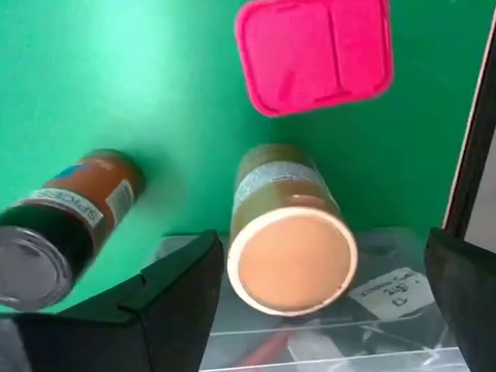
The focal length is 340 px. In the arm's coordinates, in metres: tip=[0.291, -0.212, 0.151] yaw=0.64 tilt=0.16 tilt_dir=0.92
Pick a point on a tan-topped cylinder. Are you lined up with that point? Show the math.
Tan-topped cylinder: at (292, 256)
Going straight down, the gripper lands at: (309, 220)
Offset right in the picture ≈ -0.006 m
Offset up in the picture ≈ -0.017 m
Picture right, in the arm's axes = (cos(yaw), sin(yaw)) = (cos(0.64), sin(0.64)) = (0.802, 0.597)
Picture up, in the arm's axes = (-sin(yaw), cos(yaw)) = (-0.597, 0.802)
Move = offset right · picture right + offset up · picture up = -0.006 · (0.802, 0.597) + (-0.017) · (-0.597, 0.802) = (0.005, -0.017) m
New position = tip + move = (0.291, -0.212) + (0.005, -0.017) = (0.296, -0.229) m
Length of the move = √(0.005² + (-0.017)²) = 0.018 m
Lined up (within 0.02 m)? 0.018 < 0.02, so yes
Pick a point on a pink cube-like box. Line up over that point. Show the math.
Pink cube-like box: at (315, 52)
Going straight down, the gripper lands at: (309, 220)
Offset right in the picture ≈ 0.008 m
Offset up in the picture ≈ 0.064 m
Picture right, in the arm's axes = (cos(yaw), sin(yaw)) = (cos(0.64), sin(0.64)) = (0.802, 0.597)
Picture up, in the arm's axes = (-sin(yaw), cos(yaw)) = (-0.597, 0.802)
Move = offset right · picture right + offset up · picture up = 0.008 · (0.802, 0.597) + 0.064 · (-0.597, 0.802) = (-0.032, 0.056) m
New position = tip + move = (0.291, -0.212) + (-0.032, 0.056) = (0.259, -0.156) m
Length of the move = √((-0.032)² + 0.056²) = 0.064 m
Lined up before moving (within 0.02 m)? 0.064 ≥ 0.02, so no
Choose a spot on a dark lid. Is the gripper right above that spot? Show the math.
Dark lid: at (14, 267)
Going straight down, the gripper lands at: (309, 220)
Offset right in the picture ≈ -0.119 m
Offset up in the picture ≈ -0.020 m
Picture right, in the arm's axes = (cos(yaw), sin(yaw)) = (cos(0.64), sin(0.64)) = (0.802, 0.597)
Picture up, in the arm's axes = (-sin(yaw), cos(yaw)) = (-0.597, 0.802)
Move = offset right · picture right + offset up · picture up = -0.119 · (0.802, 0.597) + (-0.020) · (-0.597, 0.802) = (-0.083, -0.087) m
New position = tip + move = (0.291, -0.212) + (-0.083, -0.087) = (0.208, -0.299) m
Length of the move = √((-0.083)² + (-0.087)²) = 0.120 m
Lined up (within 0.02 m)? 0.120 ≥ 0.02, so no
